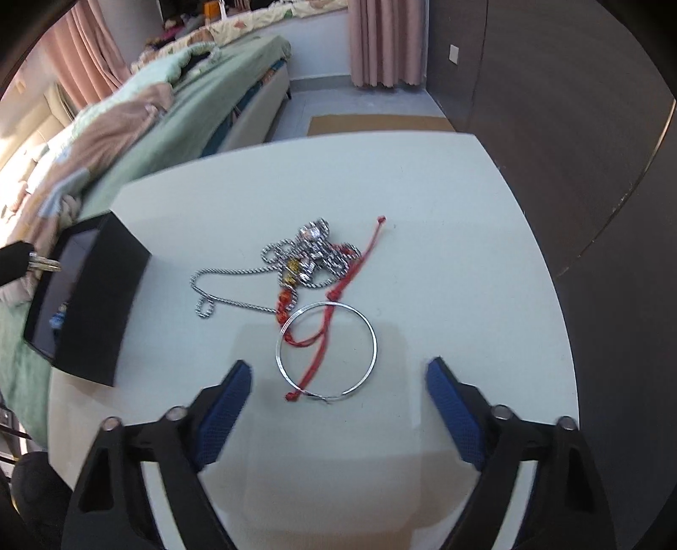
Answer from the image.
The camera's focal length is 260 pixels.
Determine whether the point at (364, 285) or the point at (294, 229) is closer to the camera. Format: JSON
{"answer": "point at (364, 285)"}
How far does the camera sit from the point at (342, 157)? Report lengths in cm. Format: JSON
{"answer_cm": 20.5}
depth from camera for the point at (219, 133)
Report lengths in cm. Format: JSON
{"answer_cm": 54.1}
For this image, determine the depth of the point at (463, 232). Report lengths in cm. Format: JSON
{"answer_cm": 15.6}
